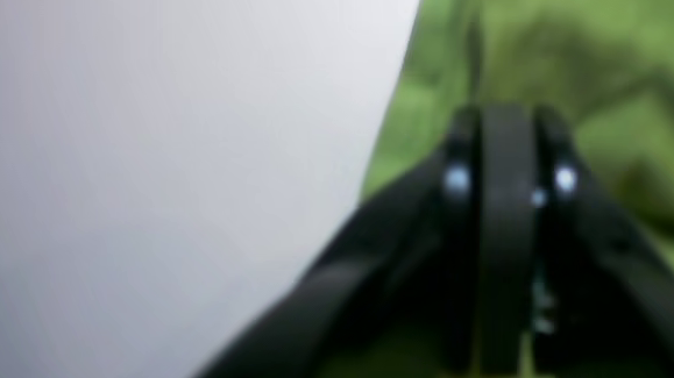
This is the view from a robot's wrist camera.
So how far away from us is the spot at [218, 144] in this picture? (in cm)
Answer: 17.6 cm
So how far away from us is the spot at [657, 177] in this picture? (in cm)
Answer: 14.2 cm
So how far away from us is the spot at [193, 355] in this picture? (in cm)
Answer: 17.0 cm
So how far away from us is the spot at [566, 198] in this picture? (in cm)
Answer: 8.9 cm
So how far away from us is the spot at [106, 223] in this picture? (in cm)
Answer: 18.0 cm
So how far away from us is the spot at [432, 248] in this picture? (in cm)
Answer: 9.0 cm
